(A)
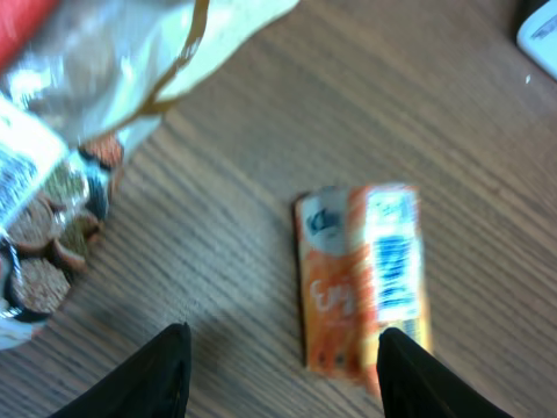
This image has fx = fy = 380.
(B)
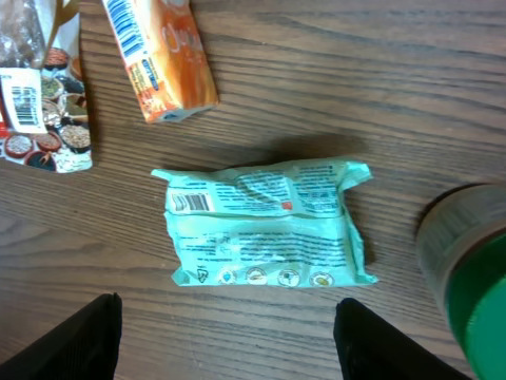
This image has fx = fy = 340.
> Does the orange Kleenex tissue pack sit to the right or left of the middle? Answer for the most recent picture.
left
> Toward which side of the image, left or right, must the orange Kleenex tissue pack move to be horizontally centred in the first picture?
left
